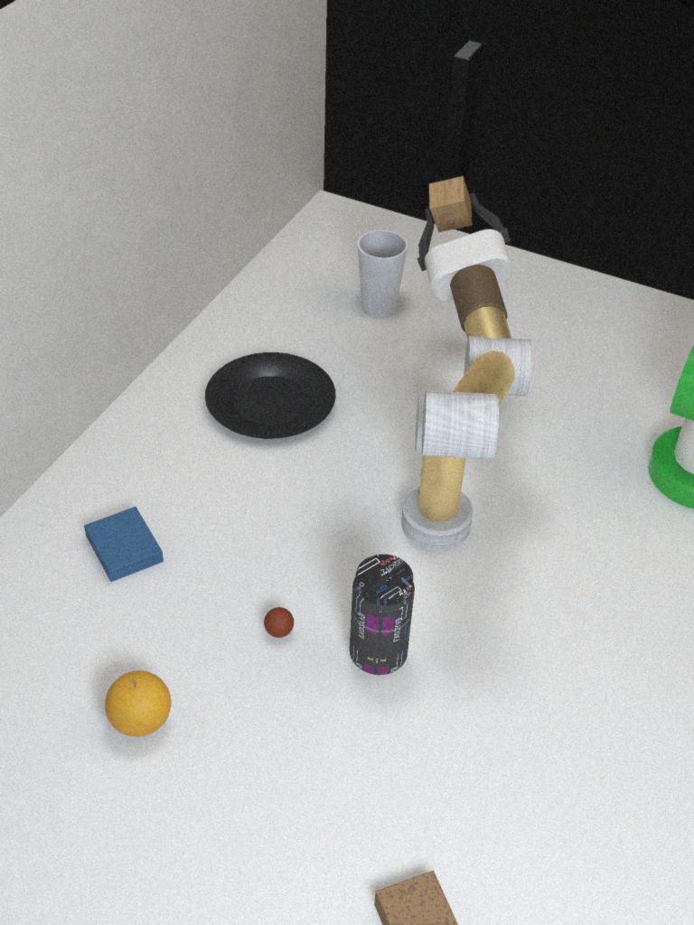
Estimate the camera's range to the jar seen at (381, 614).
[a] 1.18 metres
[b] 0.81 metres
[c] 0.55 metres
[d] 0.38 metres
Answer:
a
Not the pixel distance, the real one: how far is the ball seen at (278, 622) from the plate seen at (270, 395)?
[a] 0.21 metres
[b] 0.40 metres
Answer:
b
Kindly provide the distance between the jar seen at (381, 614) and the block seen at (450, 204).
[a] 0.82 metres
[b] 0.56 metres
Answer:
b
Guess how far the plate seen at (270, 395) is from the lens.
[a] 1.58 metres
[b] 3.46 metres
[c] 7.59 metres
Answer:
a
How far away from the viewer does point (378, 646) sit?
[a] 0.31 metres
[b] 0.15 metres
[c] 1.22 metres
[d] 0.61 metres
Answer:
c
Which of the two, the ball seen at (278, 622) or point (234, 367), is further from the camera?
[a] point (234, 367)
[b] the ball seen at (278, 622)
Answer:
a
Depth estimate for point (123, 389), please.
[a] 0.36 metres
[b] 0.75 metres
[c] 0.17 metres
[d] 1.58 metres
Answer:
d
